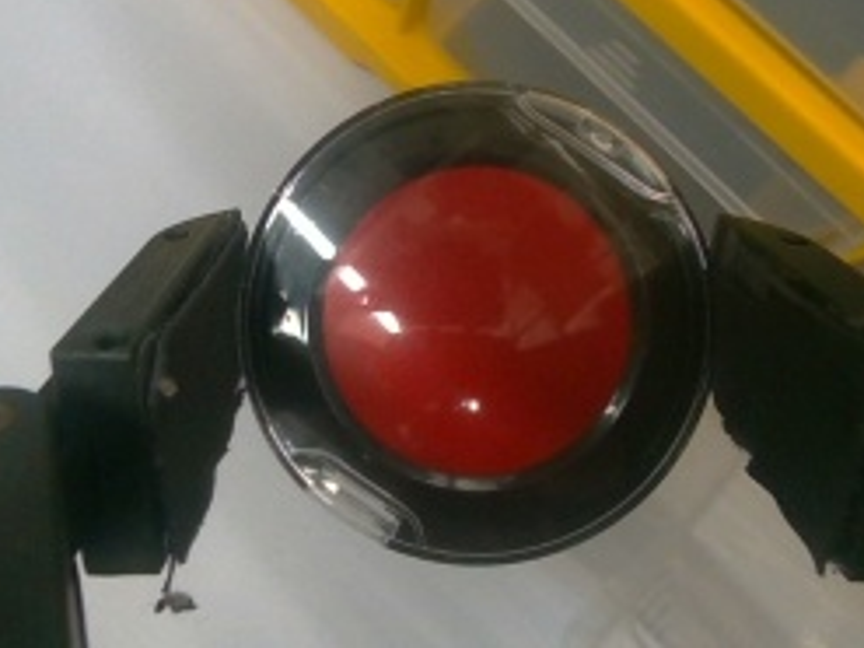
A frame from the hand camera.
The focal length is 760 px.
Vertical direction of the organiser at column 564, row 33 from the little round red-centred disc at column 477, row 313 in the frame: up
Pushing the organiser at column 564, row 33 to the little round red-centred disc moves it, in depth from the camera, closer
